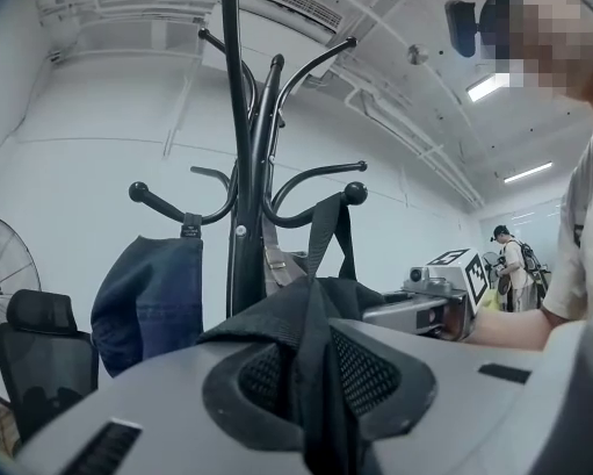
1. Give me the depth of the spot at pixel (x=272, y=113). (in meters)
Approximately 0.22 meters.
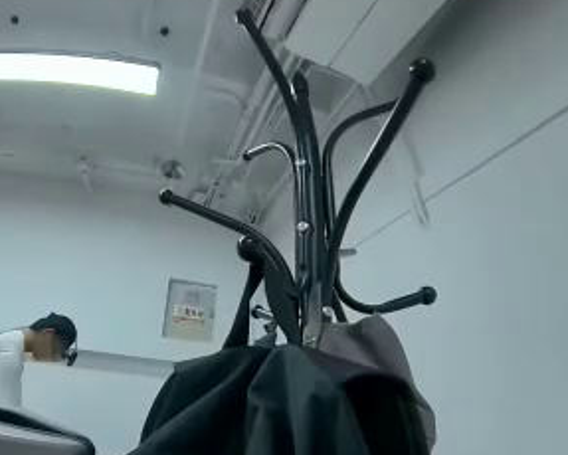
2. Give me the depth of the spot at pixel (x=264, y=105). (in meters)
Approximately 2.20 meters.
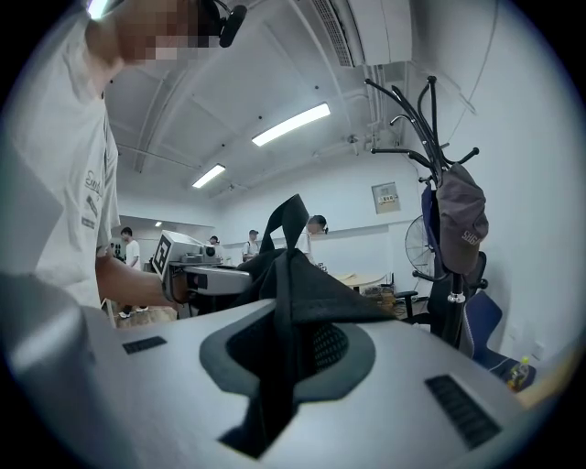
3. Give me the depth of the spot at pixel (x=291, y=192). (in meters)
Approximately 3.19 meters.
